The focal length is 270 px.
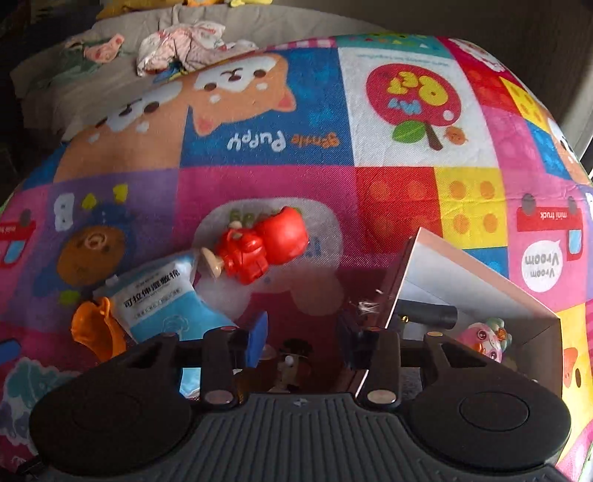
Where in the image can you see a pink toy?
[482,339]

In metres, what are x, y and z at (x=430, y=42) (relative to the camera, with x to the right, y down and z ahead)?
(0.217, -0.345, 0.325)

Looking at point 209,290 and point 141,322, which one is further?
point 209,290

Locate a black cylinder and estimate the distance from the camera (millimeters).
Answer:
(426, 315), 221 millimeters

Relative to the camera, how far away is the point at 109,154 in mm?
262

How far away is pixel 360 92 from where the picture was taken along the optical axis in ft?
0.999

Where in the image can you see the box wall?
(397, 274)

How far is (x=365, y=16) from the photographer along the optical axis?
28.26 inches

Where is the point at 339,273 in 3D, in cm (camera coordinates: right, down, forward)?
(3.8, 2.3, 26.0)

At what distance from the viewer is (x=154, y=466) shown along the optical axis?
0.032m

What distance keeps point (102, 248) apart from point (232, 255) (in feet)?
0.494

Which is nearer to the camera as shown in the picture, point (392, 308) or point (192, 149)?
point (392, 308)

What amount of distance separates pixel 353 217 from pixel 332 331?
0.124m

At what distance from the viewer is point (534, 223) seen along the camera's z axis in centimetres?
26.3

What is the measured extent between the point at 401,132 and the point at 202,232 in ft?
0.825

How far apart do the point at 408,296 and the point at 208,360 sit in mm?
223

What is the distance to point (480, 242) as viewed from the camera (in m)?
0.276

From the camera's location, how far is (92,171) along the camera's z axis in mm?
256

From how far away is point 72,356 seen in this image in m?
0.158

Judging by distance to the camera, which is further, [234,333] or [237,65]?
[237,65]
